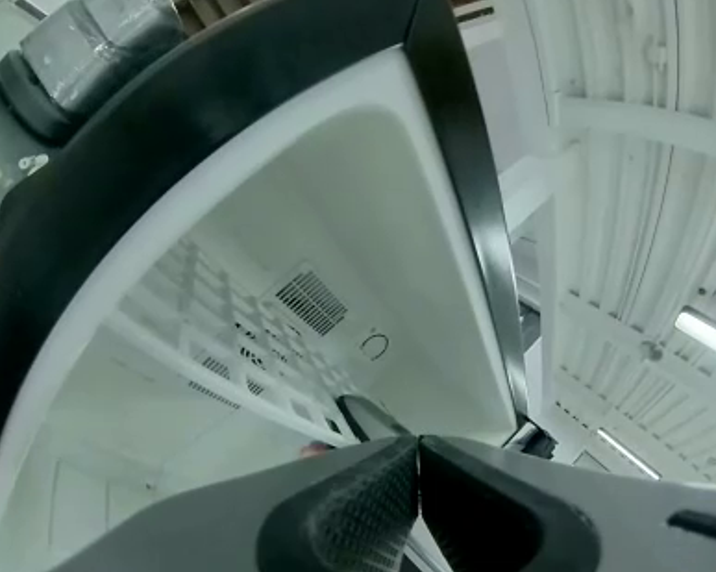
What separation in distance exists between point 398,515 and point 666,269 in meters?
2.399

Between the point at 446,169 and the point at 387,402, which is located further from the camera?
the point at 387,402

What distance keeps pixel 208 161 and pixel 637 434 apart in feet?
16.435

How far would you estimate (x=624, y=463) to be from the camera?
282.3cm

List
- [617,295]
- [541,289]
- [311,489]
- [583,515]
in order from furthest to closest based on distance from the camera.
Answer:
[541,289] → [617,295] → [311,489] → [583,515]

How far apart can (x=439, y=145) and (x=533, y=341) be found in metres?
5.156

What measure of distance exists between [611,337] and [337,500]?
319.3 centimetres

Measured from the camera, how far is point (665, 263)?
48.29 inches

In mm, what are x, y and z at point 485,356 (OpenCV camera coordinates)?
(79, 44, 158)

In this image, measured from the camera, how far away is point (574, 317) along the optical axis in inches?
93.28

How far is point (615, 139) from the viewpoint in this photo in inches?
45.09

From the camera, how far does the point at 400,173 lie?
0.089 m

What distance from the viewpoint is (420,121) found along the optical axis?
0.238 ft

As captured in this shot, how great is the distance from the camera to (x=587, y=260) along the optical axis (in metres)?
1.923

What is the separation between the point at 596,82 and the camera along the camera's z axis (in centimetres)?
102.8

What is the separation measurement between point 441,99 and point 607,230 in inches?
94.05

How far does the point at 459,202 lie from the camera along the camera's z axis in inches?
3.58

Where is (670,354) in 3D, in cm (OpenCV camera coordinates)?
(272.8, 57.1, 148.3)

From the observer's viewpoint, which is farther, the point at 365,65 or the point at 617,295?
the point at 617,295

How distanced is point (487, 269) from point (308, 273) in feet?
0.722

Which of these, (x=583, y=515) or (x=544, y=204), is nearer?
(x=583, y=515)

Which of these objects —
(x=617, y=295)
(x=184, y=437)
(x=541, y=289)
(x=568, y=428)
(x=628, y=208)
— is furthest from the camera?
(x=568, y=428)

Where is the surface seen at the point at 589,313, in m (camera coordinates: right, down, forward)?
(2.313, 0.251, 2.211)
